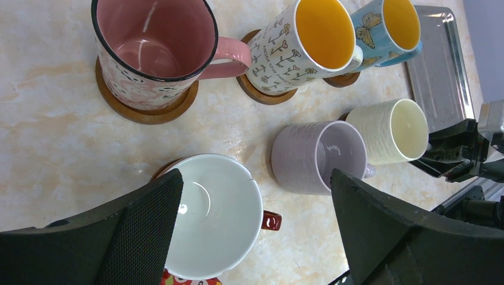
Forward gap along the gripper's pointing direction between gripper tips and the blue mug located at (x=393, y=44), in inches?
9.0 inches

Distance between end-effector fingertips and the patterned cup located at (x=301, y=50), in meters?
0.155 meters

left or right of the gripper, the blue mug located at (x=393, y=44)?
right

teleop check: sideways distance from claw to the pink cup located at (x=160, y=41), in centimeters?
left: 10.7 centimeters

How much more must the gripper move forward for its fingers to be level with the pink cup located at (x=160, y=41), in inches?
7.4 inches

